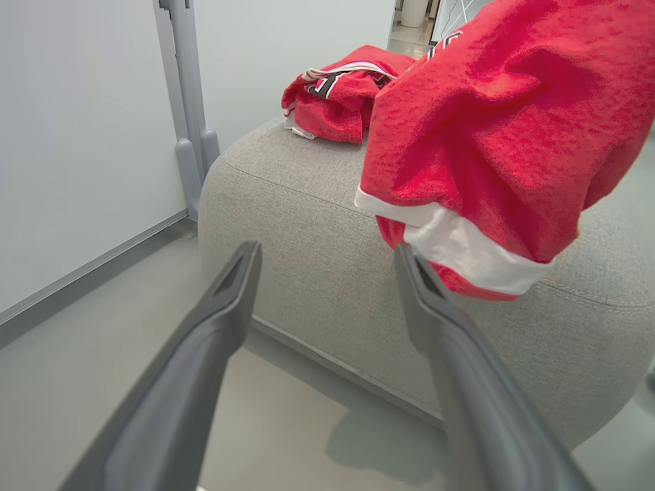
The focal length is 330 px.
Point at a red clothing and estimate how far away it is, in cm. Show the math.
Pixel: (513, 118)
Opposite edges: (444, 39), (622, 175)
Size in the image = sqrt((622 - 444)^2 + (175 - 39)^2) = 224 px
Real size: about 10.9 cm
Distance = focal length * real size / size in the image = 330 * 10.9 / 224 = 16.1 cm
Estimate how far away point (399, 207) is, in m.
0.186
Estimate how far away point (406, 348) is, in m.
0.365
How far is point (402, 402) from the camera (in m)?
0.445
